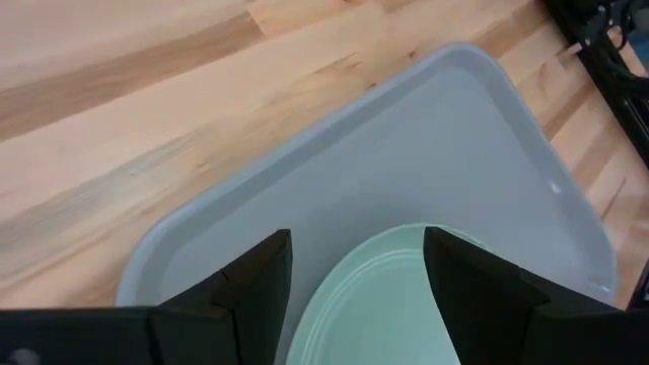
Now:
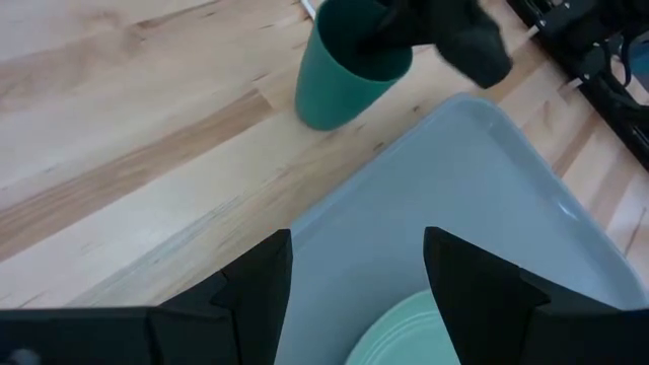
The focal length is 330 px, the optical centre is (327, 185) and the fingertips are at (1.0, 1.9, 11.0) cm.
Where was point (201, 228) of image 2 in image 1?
[179, 149]
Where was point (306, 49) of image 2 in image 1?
out of view
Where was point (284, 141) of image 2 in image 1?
[273, 70]
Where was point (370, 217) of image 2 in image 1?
[356, 155]
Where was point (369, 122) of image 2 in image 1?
[364, 60]
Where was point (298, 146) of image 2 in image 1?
[287, 77]
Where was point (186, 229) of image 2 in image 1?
[163, 147]
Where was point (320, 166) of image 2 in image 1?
[309, 100]
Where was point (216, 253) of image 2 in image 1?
[194, 174]
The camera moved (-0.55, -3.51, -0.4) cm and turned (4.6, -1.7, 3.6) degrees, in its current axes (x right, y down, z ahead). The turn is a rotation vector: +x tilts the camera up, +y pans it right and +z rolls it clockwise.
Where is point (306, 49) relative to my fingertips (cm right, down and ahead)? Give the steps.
Match in image 1: out of view, so can't triangulate
Depth ≈ 24.8 cm
Right of the camera = (x − centre x) × depth ÷ focal length = (306 − 327) × 24.8 ÷ 330 = -1.6 cm
Down from the camera = (y − centre y) × depth ÷ focal length = (49 − 185) × 24.8 ÷ 330 = -10.2 cm
From the fingertips = (right, down, depth) − fingertips = (-1.6, -10.2, 24.8) − (1.0, 1.9, 11.0) = (-2.6, -12.1, 13.8) cm
Between the fingers? no
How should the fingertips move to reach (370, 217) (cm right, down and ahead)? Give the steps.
Match in image 1: (356, 155)
Lens distortion: small
With the camera's turn undone = (356, 155) rotated by (-4.6, 1.7, -3.6) degrees = (365, 179)
Parallax in y = 179 − 217 = -38 px
Pixels from centre = 179 − 185 = -6 px
Depth = (focal length × move down − pixels from centre × move ahead) ÷ parallax = (330 × (-3.51) − (-6) × (-0.4)) ÷ (-38) = (-1158.3 − 2.4) ÷ (-38) = -1160.7 ÷ (-38) = 30.5 cm
Right of the camera = (x − centre x) × depth ÷ focal length = (370 − 327) × 30.5 ÷ 330 = 4.0 cm
Down from the camera = (y − centre y) × depth ÷ focal length = (217 − 185) × 30.5 ÷ 330 = 3.0 cm
From the fingertips = (right, down, depth) − fingertips = (4.0, 3.0, 30.5) − (1.0, 1.9, 11.0) = (3.0, 1.1, 19.5) cm
Between the fingers? no
